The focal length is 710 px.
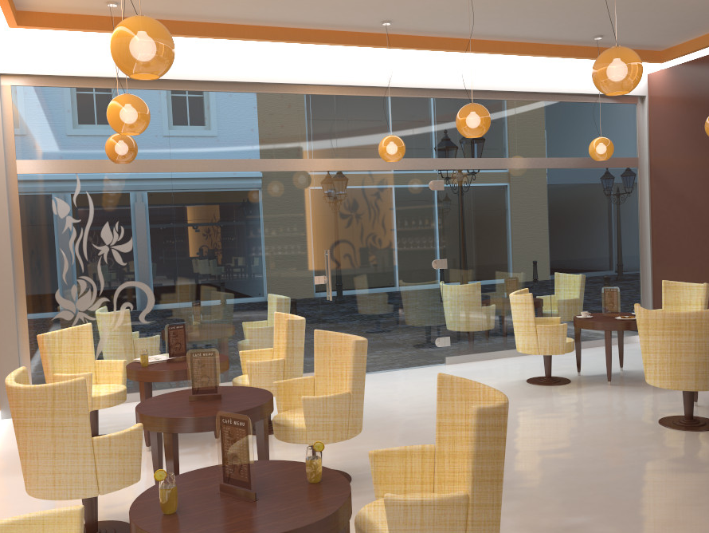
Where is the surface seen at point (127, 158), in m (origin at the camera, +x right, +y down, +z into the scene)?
(-2.14, -1.02, 6.73)

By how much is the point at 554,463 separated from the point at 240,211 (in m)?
4.61

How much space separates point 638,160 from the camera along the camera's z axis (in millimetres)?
10014

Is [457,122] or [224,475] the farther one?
[457,122]

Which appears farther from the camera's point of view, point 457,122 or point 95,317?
point 95,317

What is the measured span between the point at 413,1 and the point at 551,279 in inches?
170

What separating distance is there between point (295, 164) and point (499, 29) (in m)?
2.82

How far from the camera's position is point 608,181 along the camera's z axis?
32.4 feet

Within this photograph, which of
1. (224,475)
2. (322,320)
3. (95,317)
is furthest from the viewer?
(322,320)

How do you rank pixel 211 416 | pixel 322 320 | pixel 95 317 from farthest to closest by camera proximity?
pixel 322 320, pixel 95 317, pixel 211 416

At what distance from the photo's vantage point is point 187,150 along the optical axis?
792 centimetres

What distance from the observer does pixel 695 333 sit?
548 cm

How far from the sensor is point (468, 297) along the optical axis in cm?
915

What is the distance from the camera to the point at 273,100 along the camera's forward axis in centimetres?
824

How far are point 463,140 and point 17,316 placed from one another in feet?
18.4

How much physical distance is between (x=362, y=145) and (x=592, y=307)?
158 inches

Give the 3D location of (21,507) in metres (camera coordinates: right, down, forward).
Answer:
(-2.22, 1.60, 4.73)

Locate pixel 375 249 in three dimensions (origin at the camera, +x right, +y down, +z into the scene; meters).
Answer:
(0.26, -0.21, 8.70)

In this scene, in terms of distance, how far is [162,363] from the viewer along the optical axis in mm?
6141

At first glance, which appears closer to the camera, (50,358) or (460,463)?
(460,463)

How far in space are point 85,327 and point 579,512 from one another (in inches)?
179

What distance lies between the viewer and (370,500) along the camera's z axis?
14.8ft

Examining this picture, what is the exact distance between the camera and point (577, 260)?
383 inches
